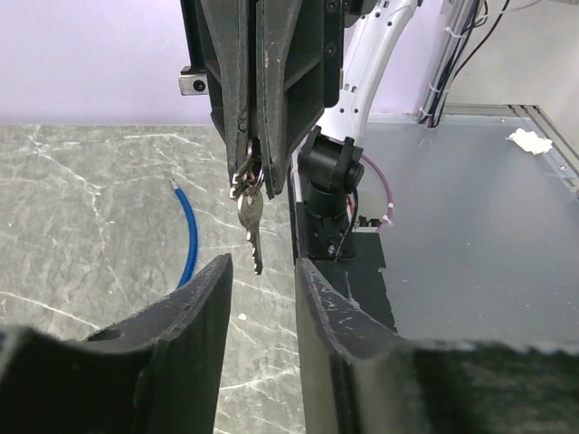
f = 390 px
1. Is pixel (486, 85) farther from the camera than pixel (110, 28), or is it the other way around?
pixel (486, 85)
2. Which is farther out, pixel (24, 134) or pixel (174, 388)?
pixel (24, 134)
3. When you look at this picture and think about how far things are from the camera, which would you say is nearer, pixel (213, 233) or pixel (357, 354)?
pixel (357, 354)
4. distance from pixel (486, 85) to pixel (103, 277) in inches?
approximately 34 inches
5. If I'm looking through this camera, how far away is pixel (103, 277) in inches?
approximately 21 inches
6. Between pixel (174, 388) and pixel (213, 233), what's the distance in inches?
approximately 21 inches
